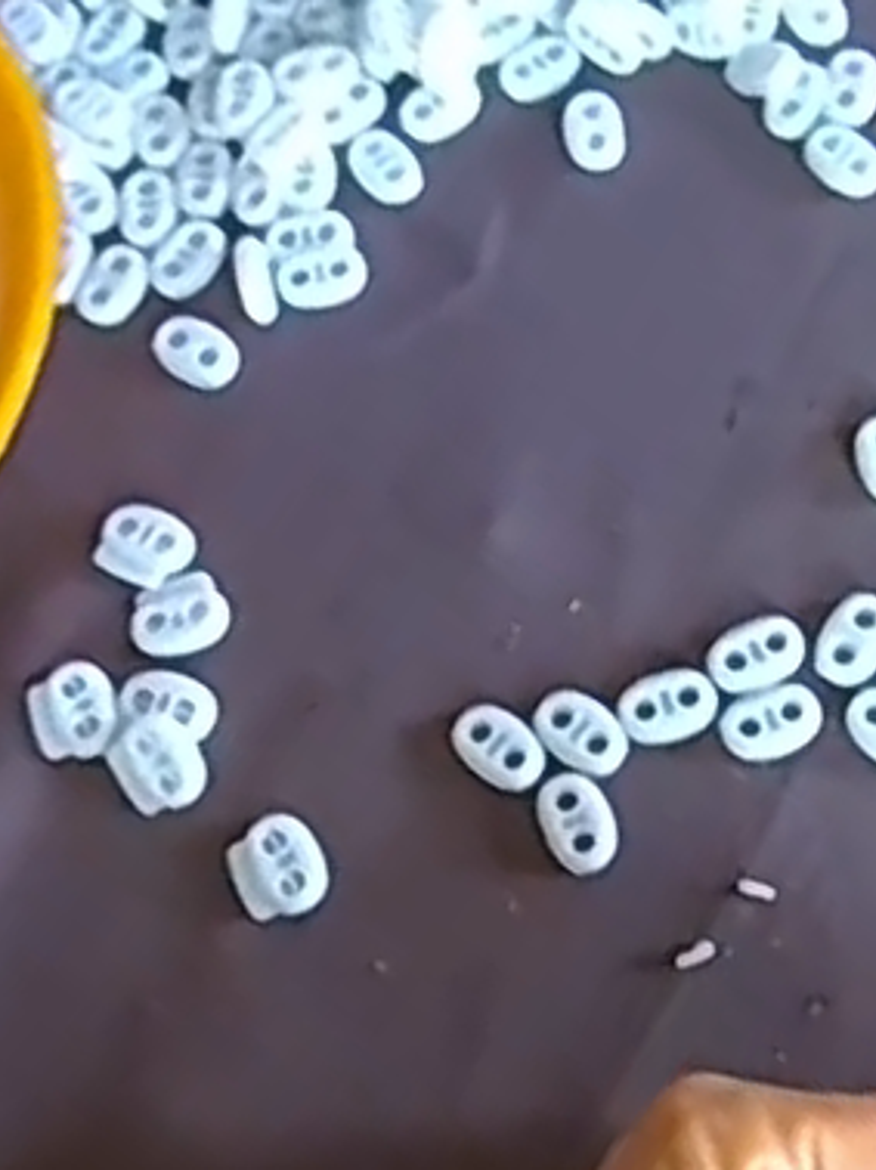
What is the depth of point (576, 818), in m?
0.388
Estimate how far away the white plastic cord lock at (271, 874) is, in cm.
38.4
